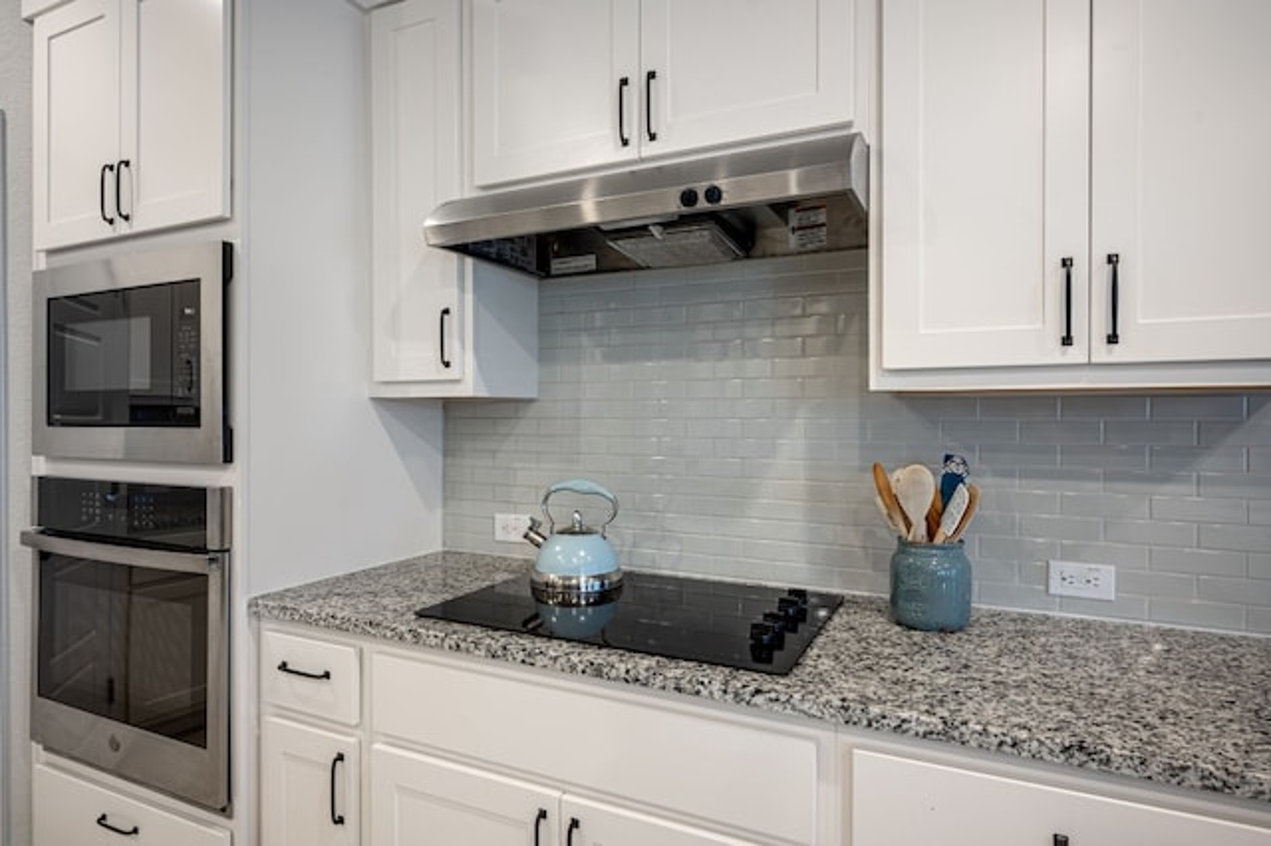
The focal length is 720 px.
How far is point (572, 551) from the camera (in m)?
1.71
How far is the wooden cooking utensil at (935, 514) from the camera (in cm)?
147.9
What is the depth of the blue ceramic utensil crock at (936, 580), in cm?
143.0
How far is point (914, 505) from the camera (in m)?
1.46
